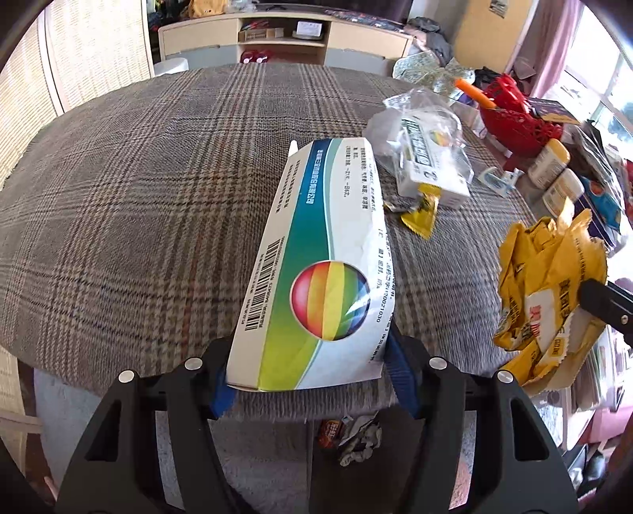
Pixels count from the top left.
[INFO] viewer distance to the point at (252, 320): 8 cm.
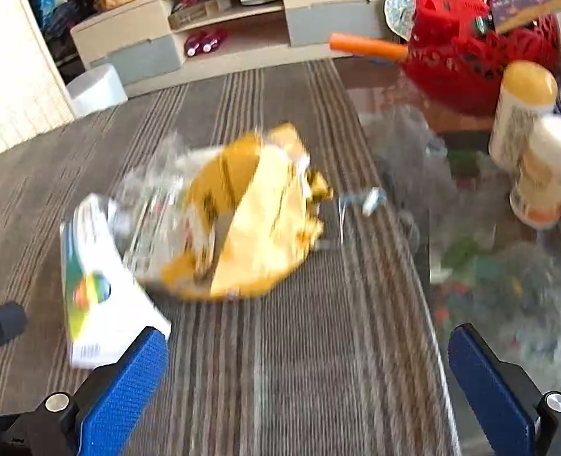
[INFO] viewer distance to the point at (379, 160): 32 cm.
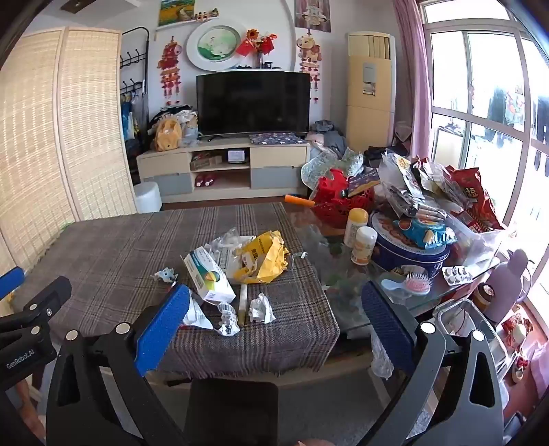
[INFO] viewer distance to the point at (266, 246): 40 cm.
